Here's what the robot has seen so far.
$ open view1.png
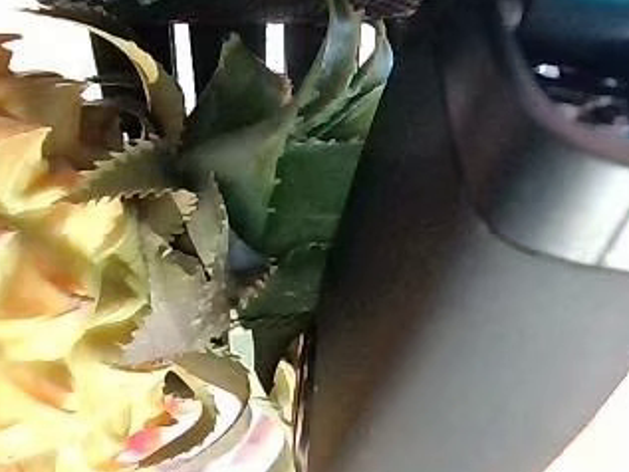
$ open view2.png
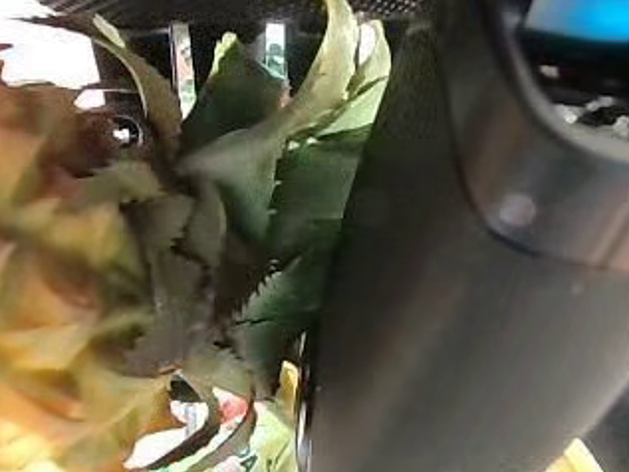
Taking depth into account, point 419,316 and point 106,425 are 5 cm apart.
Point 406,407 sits 7 cm from the camera.
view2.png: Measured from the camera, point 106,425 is 9 cm away.
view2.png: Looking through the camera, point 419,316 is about 6 cm away.
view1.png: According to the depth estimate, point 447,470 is 8 cm from the camera.
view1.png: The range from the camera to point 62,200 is 8 cm.
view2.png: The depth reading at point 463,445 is 7 cm.
